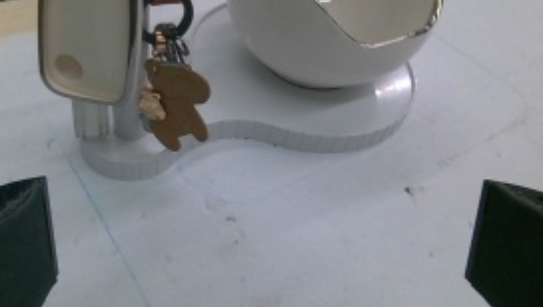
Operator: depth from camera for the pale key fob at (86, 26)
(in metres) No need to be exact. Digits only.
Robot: 0.17
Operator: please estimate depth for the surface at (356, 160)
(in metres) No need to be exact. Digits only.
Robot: 0.29
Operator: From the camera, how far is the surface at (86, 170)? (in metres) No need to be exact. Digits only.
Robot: 0.24
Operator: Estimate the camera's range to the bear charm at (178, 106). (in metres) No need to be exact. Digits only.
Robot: 0.21
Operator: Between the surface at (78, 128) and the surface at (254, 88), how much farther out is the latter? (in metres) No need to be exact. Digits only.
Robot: 0.06
